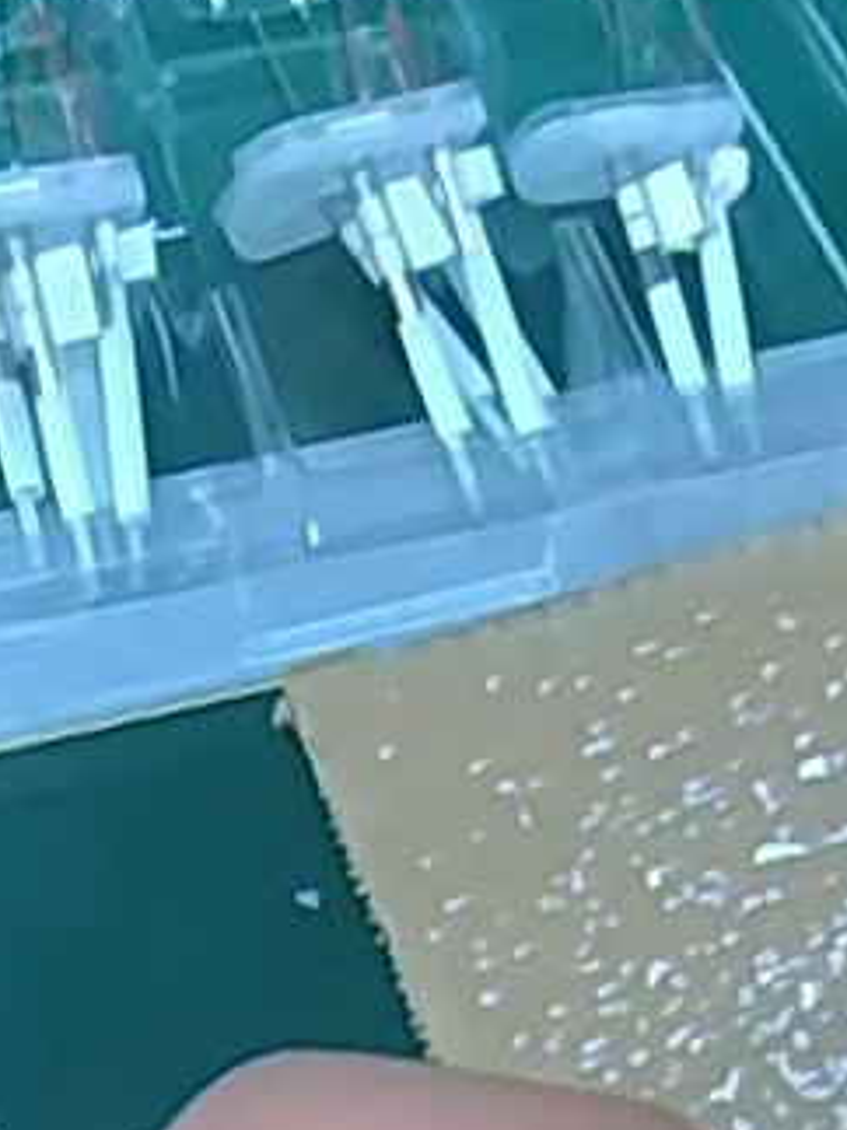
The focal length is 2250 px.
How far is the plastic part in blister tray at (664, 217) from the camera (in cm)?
36.0
